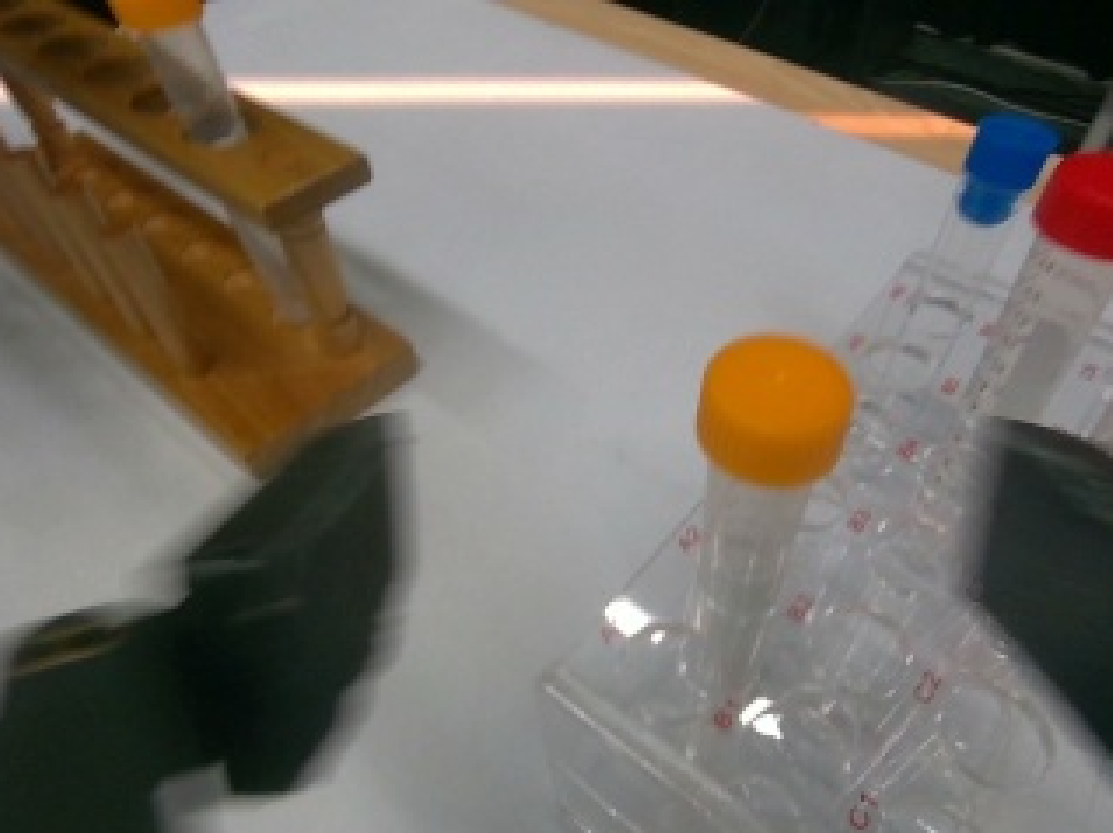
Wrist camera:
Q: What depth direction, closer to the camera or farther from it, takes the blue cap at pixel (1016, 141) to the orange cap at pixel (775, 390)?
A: closer
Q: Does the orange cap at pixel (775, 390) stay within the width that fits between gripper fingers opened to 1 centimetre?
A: no
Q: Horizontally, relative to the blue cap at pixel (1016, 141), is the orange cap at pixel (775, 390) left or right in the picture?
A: left
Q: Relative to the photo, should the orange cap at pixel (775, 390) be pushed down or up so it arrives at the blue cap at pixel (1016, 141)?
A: up
